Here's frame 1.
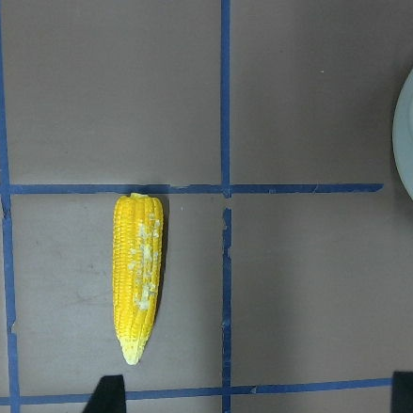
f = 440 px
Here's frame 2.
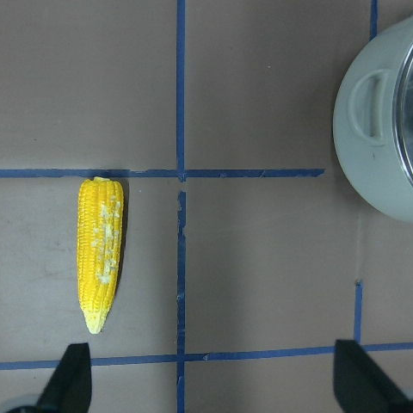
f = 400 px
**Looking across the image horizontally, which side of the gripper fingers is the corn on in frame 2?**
left

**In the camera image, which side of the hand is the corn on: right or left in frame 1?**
left

